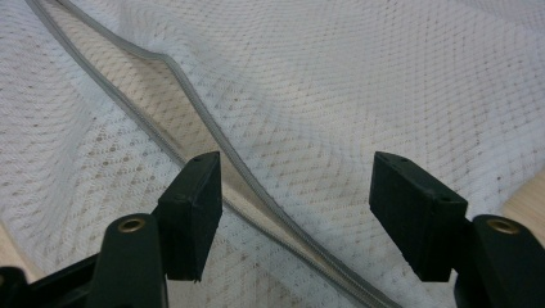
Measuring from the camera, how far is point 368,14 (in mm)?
228

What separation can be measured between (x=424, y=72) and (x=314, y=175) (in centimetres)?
12.1

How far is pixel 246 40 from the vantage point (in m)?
0.199

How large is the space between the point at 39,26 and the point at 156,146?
0.140 m

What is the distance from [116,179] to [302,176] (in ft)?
0.275

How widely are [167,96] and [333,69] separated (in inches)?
4.31

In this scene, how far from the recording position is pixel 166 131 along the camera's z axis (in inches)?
5.94

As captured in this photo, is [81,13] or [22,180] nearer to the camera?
[22,180]

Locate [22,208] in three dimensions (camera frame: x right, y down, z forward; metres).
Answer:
(-0.105, 0.023, 0.117)

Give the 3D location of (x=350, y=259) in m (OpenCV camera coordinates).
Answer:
(0.034, 0.045, 0.119)

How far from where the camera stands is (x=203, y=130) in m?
0.151

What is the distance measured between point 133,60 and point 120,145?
7.9 cm

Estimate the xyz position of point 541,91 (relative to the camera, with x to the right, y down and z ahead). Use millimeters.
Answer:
(165, -39, 170)

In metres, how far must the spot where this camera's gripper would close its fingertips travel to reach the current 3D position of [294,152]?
0.033

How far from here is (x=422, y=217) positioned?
73mm

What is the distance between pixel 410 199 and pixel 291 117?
94mm

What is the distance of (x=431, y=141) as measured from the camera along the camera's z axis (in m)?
0.162

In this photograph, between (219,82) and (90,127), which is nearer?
(90,127)

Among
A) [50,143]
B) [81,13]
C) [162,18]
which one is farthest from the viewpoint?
[81,13]

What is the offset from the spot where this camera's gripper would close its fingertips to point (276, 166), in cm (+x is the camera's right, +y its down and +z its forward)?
(-0.6, -0.3, 2.6)

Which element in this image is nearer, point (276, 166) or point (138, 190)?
point (138, 190)

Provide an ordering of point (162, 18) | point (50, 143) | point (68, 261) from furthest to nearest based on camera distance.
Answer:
point (162, 18)
point (50, 143)
point (68, 261)

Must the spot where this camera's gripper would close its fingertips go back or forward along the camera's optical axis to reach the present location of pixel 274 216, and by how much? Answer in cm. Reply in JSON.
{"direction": "forward", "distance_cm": 2.0}

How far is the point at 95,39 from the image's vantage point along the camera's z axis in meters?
0.184

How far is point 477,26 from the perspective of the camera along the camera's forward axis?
0.674 feet

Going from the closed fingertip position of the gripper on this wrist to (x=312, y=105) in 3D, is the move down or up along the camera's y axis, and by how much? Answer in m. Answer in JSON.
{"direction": "up", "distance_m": 0.038}

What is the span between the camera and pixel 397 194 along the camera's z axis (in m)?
0.084
